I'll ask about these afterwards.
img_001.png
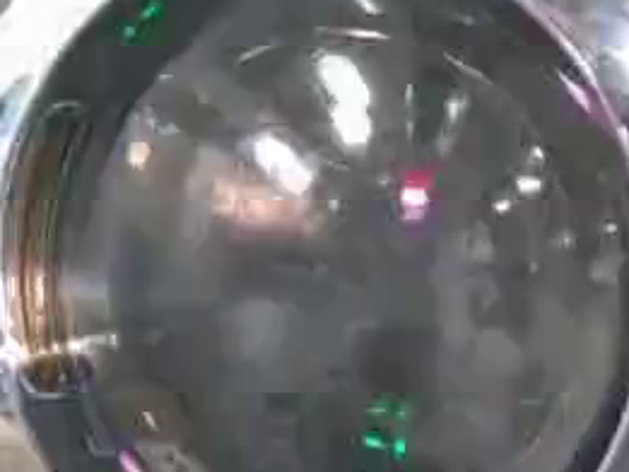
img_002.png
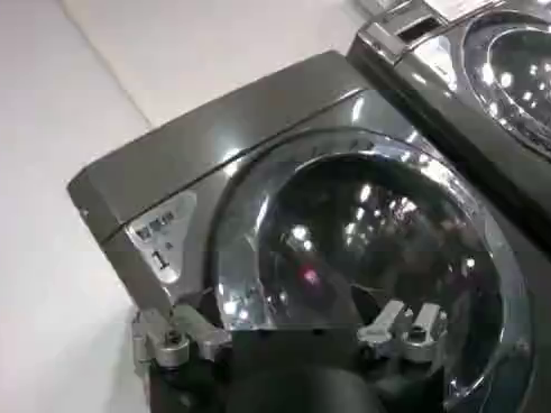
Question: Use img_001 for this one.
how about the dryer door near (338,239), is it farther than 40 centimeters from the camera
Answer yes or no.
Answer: Yes.

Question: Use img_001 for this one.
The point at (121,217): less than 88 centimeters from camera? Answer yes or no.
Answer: Yes.

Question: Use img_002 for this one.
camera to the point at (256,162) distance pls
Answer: It's about 65.4 centimeters away.

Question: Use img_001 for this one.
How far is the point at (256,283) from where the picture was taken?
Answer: Approximately 57.4 centimeters.

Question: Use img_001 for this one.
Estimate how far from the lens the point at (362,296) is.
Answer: Somewhere near 54.9 centimeters.

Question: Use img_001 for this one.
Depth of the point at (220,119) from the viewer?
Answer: Roughly 58.2 centimeters.

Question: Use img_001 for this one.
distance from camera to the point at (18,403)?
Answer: The point at (18,403) sits about 57.8 centimeters away.

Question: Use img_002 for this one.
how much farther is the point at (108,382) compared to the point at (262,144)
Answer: The point at (108,382) sits 41.3 centimeters further back.

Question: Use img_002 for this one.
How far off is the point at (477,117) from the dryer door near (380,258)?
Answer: 43.9 centimeters

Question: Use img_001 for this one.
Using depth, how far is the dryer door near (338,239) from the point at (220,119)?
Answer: My estimate is 11.8 centimeters.

